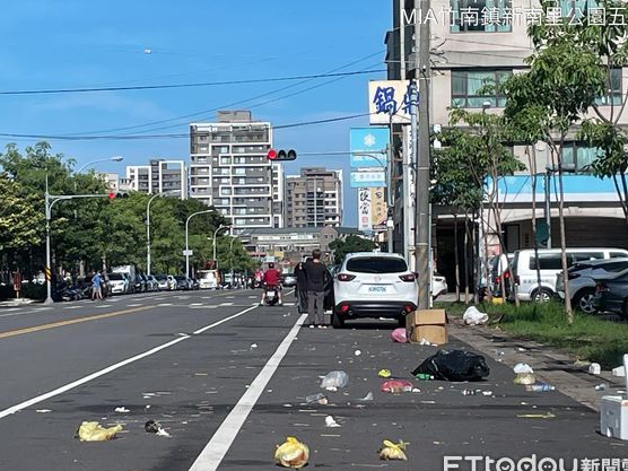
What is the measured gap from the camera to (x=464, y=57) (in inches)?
2106

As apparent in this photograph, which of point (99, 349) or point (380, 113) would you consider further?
point (380, 113)

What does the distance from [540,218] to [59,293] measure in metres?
33.5

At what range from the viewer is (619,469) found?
836cm

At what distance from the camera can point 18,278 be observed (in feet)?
217

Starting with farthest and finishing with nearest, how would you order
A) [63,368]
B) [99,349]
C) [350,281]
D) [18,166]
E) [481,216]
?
[18,166] → [481,216] → [350,281] → [99,349] → [63,368]

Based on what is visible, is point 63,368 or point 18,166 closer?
point 63,368

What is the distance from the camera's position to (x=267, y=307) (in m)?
39.5

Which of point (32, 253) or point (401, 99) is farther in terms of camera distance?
point (32, 253)

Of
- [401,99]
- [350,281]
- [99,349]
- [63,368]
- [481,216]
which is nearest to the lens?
[63,368]

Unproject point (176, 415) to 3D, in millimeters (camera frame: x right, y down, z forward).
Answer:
(-1428, 1869, 11309)

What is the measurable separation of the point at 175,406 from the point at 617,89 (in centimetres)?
3820

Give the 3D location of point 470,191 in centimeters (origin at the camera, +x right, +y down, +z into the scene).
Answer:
(477, -134, 3317)

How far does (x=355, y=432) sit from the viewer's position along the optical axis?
10.2 metres

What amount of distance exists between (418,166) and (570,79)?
9110mm

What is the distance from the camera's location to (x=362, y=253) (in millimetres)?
26426

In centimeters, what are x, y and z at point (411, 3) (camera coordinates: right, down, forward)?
(475, -1125, 5279)

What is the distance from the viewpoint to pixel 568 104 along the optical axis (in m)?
18.9

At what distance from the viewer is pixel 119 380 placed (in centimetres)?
1465

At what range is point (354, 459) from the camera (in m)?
8.80

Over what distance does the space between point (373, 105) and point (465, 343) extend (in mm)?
29559

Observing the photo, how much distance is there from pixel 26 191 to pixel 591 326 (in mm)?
51951

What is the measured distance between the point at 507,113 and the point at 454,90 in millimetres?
31878
